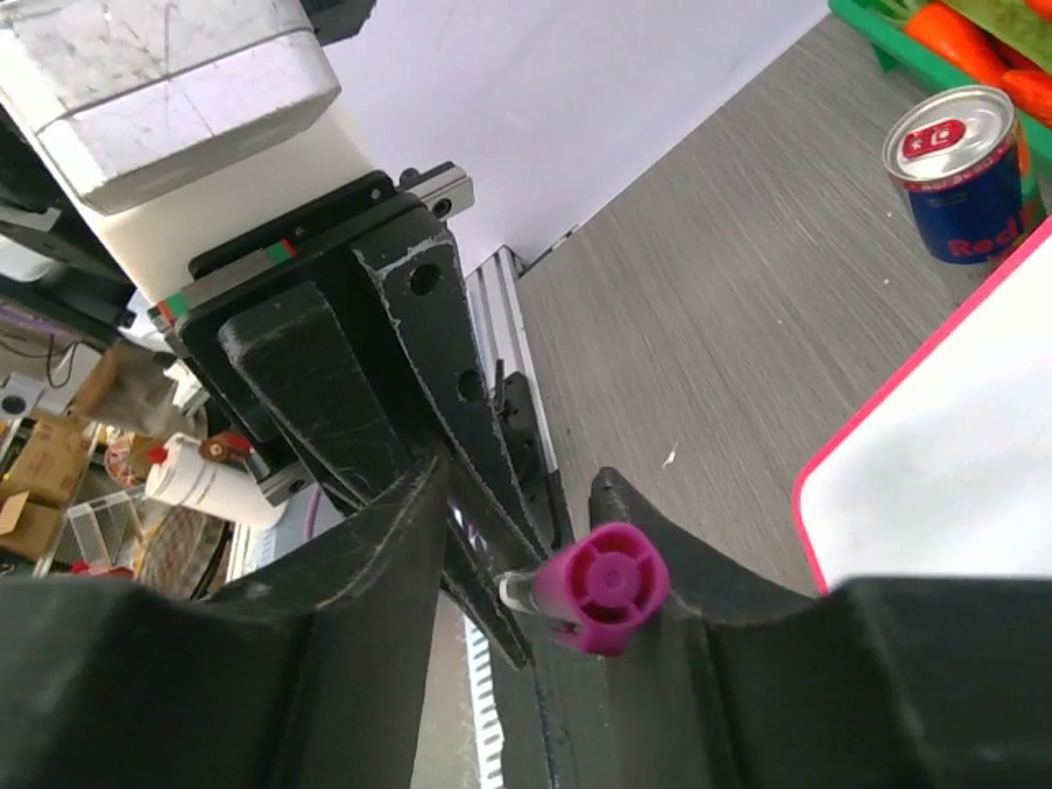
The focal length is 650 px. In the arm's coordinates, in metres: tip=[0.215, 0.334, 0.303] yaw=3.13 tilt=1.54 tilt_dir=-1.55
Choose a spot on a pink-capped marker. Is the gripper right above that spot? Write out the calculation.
Pink-capped marker: at (600, 587)
Spot straight below the gripper: (516, 471)
Offset right in the picture ~ 0.035 m
Offset up in the picture ~ -0.042 m
Picture right, in the arm's axes = (cos(yaw), sin(yaw)) = (cos(3.13), sin(3.13)) = (-1.000, 0.012)
Picture up, in the arm's axes = (-sin(yaw), cos(yaw)) = (-0.012, -1.000)
Move = offset right * picture right + offset up * picture up = 0.035 * (-1.000, 0.012) + (-0.042) * (-0.012, -1.000) = (-0.034, 0.042) m
New position = tip + move = (0.215, 0.334) + (-0.034, 0.042) = (0.181, 0.376) m
Length of the move = sqrt((-0.034)**2 + 0.042**2) = 0.054 m
Lined up (within 0.02 m)? 0.054 >= 0.02, so no
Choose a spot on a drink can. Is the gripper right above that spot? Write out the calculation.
Drink can: at (955, 152)
Spot straight below the gripper: (516, 471)
Offset right in the picture ~ 0.126 m
Offset up in the picture ~ 0.181 m
Picture right, in the arm's axes = (cos(yaw), sin(yaw)) = (cos(3.13), sin(3.13)) = (-1.000, 0.012)
Picture up, in the arm's axes = (-sin(yaw), cos(yaw)) = (-0.012, -1.000)
Move = offset right * picture right + offset up * picture up = 0.126 * (-1.000, 0.012) + 0.181 * (-0.012, -1.000) = (-0.128, -0.179) m
New position = tip + move = (0.215, 0.334) + (-0.128, -0.179) = (0.087, 0.155) m
Length of the move = sqrt((-0.128)**2 + (-0.179)**2) = 0.220 m
Lined up (within 0.02 m)? 0.220 >= 0.02, so no
